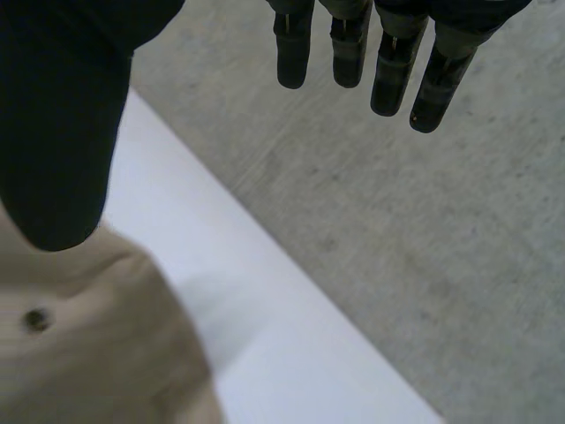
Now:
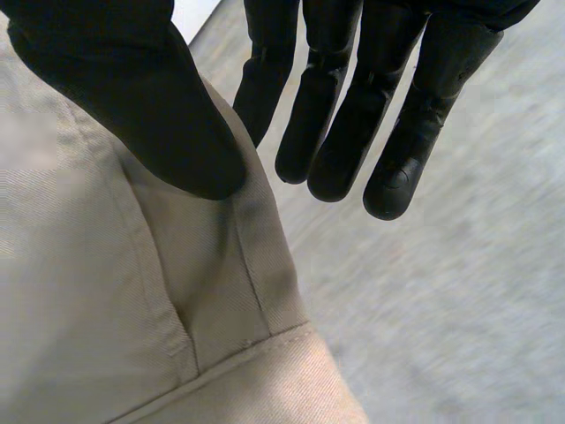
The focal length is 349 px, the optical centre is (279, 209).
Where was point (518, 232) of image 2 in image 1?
[525, 104]
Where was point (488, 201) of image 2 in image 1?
[495, 72]
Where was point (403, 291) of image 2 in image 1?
[398, 177]
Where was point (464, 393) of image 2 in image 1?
[459, 274]
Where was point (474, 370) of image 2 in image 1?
[470, 251]
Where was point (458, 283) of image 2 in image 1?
[458, 164]
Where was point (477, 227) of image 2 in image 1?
[481, 101]
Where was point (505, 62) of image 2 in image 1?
out of view
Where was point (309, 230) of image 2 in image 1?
[295, 119]
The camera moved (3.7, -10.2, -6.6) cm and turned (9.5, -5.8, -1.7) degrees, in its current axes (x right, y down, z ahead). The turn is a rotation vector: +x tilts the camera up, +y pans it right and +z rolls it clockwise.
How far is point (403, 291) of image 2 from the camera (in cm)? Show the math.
Same point in image 1: (398, 177)
Lens distortion: small
Without the rotation = (398, 177) rotated by (-9.5, 5.8, 1.7) degrees = (439, 239)
Parallax in y = 239 − 291 = -52 px
Pixels from centre = 239 − 209 = 30 px
Depth = (focal length × move down − pixels from centre × move ahead) / parallax = (349 × (-10.2) − 30 × (-6.6)) / (-52) = (-3559.8 − (-198)) / (-52) = -3361.8 / (-52) = 64.7 cm
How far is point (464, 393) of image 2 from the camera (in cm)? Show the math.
Same point in image 1: (459, 274)
Lens distortion: small
Without the rotation = (459, 274) rotated by (-9.5, 5.8, 1.7) degrees = (514, 349)
Parallax in x = 514 − 464 = 50 px
Pixels from centre = 514 − 279 = 235 px
Depth = (focal length × move right − pixels from centre × move ahead) / parallax = (349 × 3.7 − 235 × (-6.6)) / 50 = (1291.3 − (-1551)) / 50 = 2842.3 / 50 = 56.8 cm
